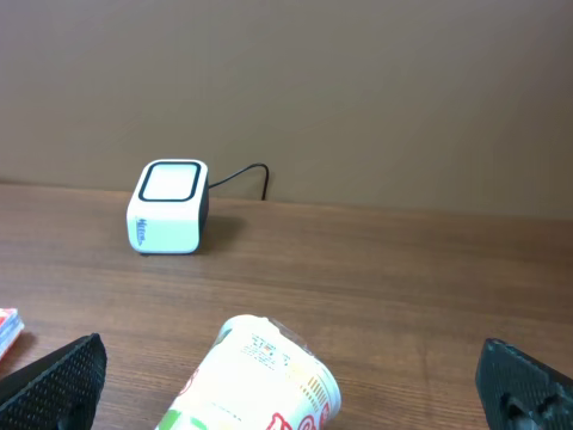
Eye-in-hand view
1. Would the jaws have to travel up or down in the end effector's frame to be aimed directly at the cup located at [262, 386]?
down
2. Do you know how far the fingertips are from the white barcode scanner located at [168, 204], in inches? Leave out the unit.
16.5
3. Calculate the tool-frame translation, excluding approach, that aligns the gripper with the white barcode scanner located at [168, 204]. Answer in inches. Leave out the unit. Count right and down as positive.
-6.1, 4.7
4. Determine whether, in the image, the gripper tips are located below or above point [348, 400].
above
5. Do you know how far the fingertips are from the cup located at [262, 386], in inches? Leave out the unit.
5.4
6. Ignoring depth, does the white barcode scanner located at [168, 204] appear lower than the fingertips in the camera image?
no
